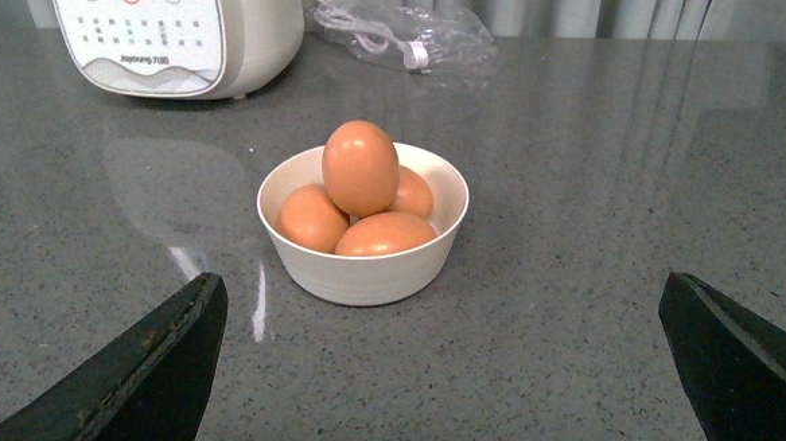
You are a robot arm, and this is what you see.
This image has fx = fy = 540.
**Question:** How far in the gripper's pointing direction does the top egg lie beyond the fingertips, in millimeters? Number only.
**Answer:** 165

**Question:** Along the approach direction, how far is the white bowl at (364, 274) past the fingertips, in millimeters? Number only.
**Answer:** 125

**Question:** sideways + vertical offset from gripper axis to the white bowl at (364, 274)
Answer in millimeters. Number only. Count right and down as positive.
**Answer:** -21, 107

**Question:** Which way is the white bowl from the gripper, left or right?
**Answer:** left

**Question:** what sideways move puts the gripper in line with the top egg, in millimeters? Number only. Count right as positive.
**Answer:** -24

